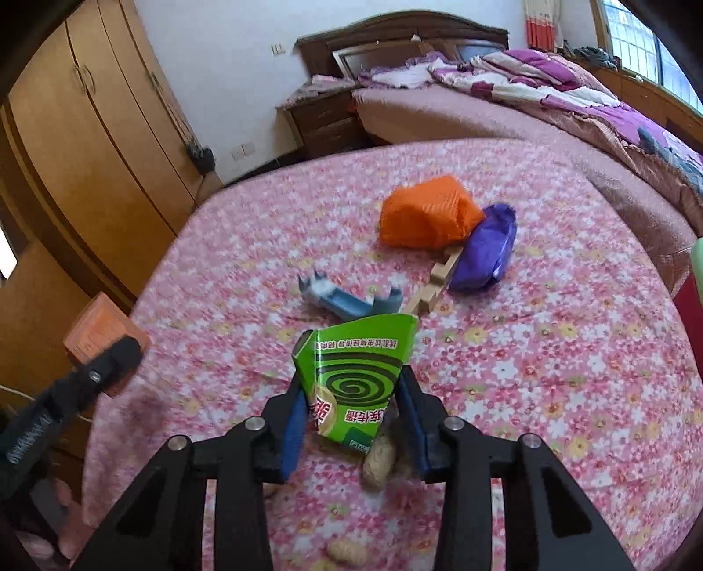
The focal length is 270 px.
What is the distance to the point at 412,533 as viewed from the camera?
88mm

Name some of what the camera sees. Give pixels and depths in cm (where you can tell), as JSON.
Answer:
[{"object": "orange box", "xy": [95, 327]}, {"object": "blue-grey torn carton", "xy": [347, 303], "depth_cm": 16.2}, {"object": "purple wrapper", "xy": [483, 250], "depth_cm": 15.1}, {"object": "bedspread", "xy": [571, 351], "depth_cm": 11.4}, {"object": "orange mesh bag", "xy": [422, 213]}, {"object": "squashed green carton", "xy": [358, 364], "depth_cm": 11.0}]

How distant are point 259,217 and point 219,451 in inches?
10.87

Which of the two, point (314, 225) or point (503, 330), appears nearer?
point (503, 330)

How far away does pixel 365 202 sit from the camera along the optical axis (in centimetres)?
24.8

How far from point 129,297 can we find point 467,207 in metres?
0.662

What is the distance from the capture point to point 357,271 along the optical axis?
0.635 ft

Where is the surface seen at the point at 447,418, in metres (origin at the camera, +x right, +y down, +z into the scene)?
(0.031, 0.037, 0.079)

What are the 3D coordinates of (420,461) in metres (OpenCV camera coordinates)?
(0.021, 0.048, 0.070)

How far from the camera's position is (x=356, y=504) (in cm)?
10.4

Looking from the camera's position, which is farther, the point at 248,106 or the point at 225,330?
the point at 248,106

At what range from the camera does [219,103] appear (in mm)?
1298

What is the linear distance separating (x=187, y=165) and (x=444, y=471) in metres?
1.579

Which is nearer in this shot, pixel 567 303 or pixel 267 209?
pixel 567 303

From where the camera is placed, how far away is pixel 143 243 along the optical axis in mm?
568

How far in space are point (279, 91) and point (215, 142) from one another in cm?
58.1

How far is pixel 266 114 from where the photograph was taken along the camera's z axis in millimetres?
1495

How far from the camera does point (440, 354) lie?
14.0 cm
